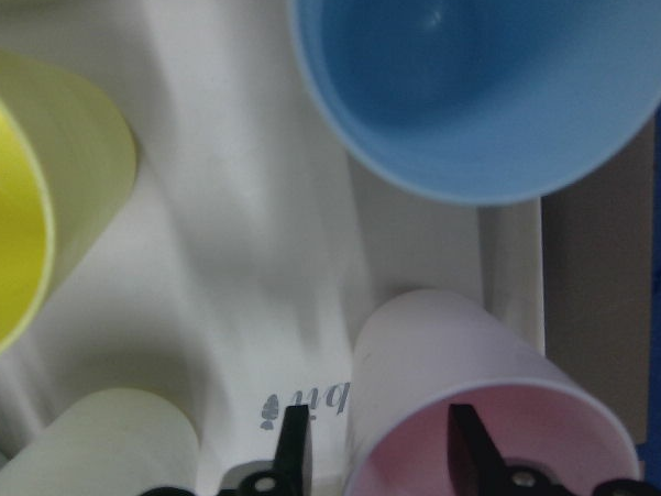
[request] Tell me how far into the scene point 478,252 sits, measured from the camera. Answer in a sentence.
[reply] From where the picture was taken, point 478,252 is about 7.7 inches away.
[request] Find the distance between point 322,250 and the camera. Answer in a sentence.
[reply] From the viewpoint of this photo, point 322,250 is 7.5 inches away.
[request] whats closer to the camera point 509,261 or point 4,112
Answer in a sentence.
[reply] Between point 509,261 and point 4,112, the one that comes first in depth is point 4,112.
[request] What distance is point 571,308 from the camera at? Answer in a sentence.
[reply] Along the camera's viewing axis, point 571,308 is 8.1 inches out.
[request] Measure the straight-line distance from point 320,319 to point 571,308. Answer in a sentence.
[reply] The 3D distance between point 320,319 and point 571,308 comes to 4.0 inches.
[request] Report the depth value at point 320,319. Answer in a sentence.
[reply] The camera sees point 320,319 at a depth of 7.9 inches.
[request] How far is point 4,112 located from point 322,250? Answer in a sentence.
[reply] Measured point to point, point 4,112 and point 322,250 are 4.5 inches apart.
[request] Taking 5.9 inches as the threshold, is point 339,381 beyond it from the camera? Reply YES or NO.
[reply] YES.
